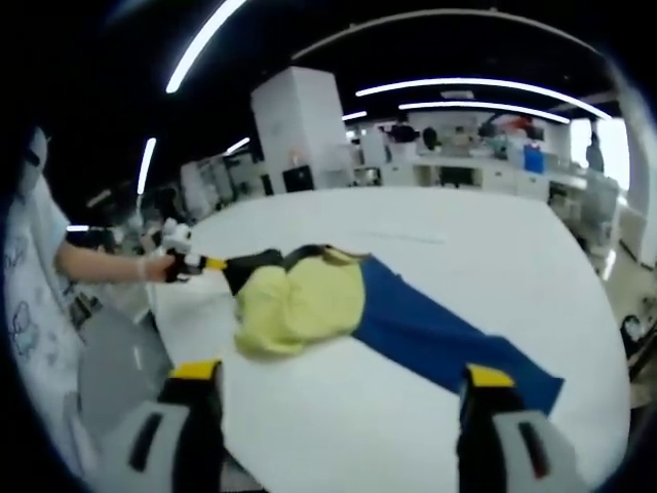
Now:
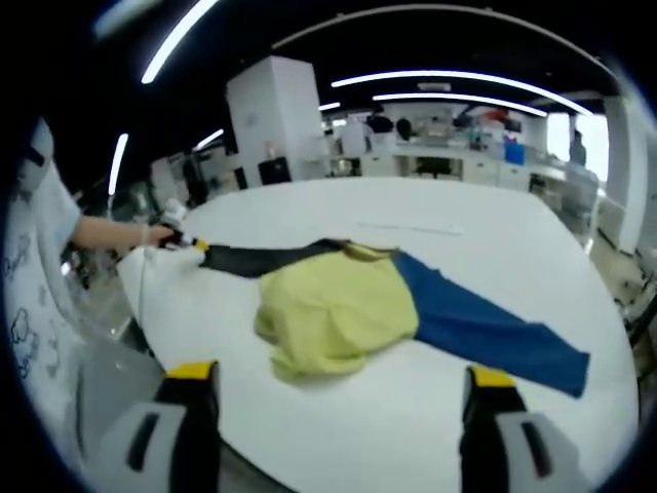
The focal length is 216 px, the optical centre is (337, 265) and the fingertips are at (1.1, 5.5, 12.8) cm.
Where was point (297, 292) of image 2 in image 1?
[264, 284]
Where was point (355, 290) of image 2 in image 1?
[318, 289]
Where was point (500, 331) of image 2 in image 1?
[451, 340]
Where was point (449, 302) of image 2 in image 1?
[399, 306]
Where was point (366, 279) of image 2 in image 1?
[331, 281]
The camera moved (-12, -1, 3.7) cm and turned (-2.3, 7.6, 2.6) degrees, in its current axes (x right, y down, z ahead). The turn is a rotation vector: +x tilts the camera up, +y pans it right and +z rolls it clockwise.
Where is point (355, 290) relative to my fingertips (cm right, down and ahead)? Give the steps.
Same point in image 1: (318, 289)
Lens distortion: small
Without the rotation = (318, 289) rotated by (2.3, -7.6, -2.6) degrees = (290, 282)
Parallax in x = 290 - 355 = -65 px
Pixels from centre = 290 - 337 = -47 px
Depth = (focal length * move right - pixels from centre * move ahead) / parallax = (216 * (-12) - (-47) * 3.7) / (-65) = (-2592 - (-173.9)) / (-65) = -2418.1 / (-65) = 37.2 cm
Right of the camera = (x - centre x) * depth / focal length = (355 - 337) * 37.2 / 216 = 3.1 cm
Down from the camera = (y - centre y) * depth / focal length = (290 - 265) * 37.2 / 216 = 4.3 cm
Offset = (right, down, depth) - fingertips = (3.1, 4.3, 37.2) - (1.1, 5.5, 12.8) = (2.0, -1.2, 24.4) cm
Between the fingers? no
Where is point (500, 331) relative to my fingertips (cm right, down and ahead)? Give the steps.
Same point in image 1: (451, 340)
Lens distortion: too large to triangulate
Depth: about 23.7 cm
Right of the camera: about 23.6 cm
Down from the camera: about 9.5 cm
Offset = (right, down, depth) - fingertips = (23.6, 9.5, 23.7) - (1.1, 5.5, 12.8) = (22.5, 4.0, 10.9) cm
Between the fingers? no
